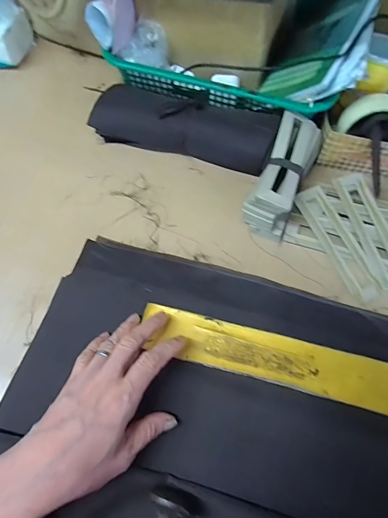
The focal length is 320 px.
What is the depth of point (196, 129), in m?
0.438
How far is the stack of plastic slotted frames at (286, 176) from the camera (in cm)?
42.6
